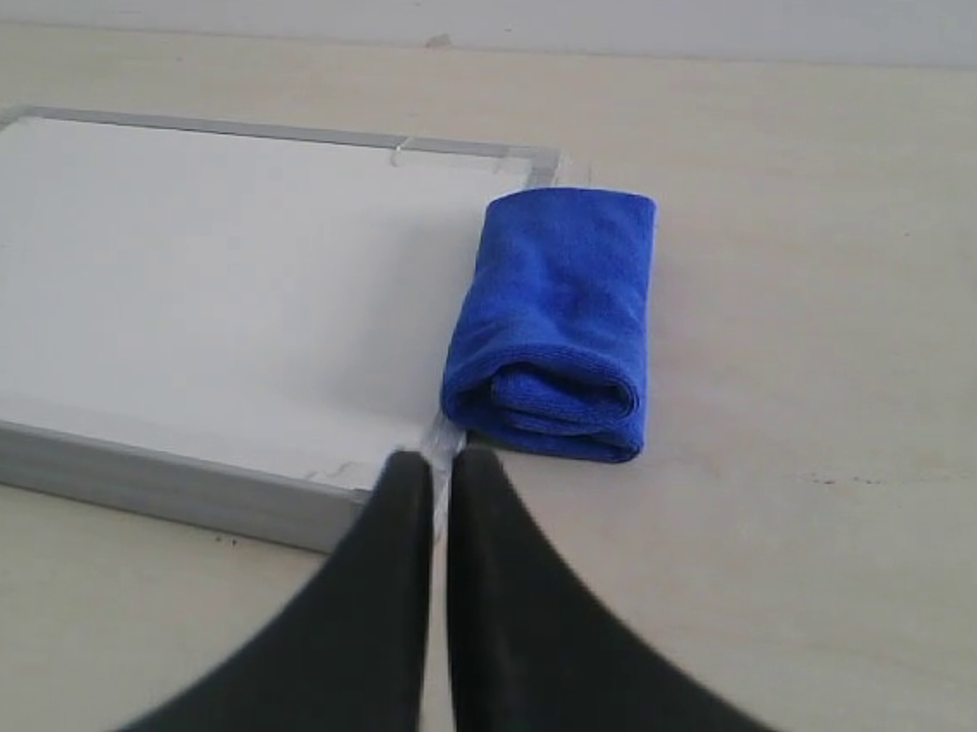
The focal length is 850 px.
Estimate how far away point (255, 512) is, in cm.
31.9
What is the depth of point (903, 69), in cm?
60.0
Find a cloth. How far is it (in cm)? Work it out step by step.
Pixel: (560, 319)
Opposite edges: (461, 313), (647, 330)
Span in pixels = √((647 − 461)² + (330 − 313)²) = 187 px
Real span ≈ 7.9 cm
Distance = focal length × real span / span in pixels = 850 × 7.9 / 187 = 35.9 cm
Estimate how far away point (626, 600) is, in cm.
28.5
